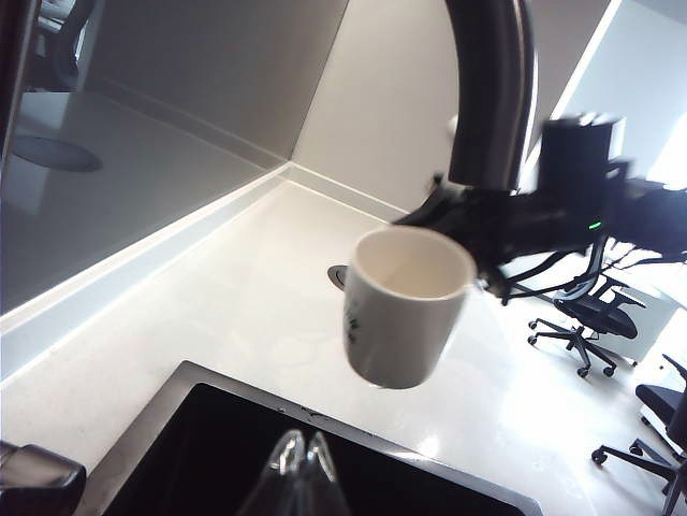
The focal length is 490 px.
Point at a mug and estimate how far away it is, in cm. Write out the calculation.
Pixel: (409, 274)
Endpoints: (363, 377), (429, 230)
Size in pixels = sqrt((429 - 363)**2 + (377 - 230)**2) = 161 px
Actual size ~ 12.3 cm
Depth = focal length * actual size / size in pixels = 490 * 12.3 / 161 = 37.4 cm
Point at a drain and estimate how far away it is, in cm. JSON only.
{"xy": [337, 273], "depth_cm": 88.6}
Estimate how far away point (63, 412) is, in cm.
38.7
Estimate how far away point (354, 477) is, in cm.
47.5
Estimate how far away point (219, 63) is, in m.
0.62
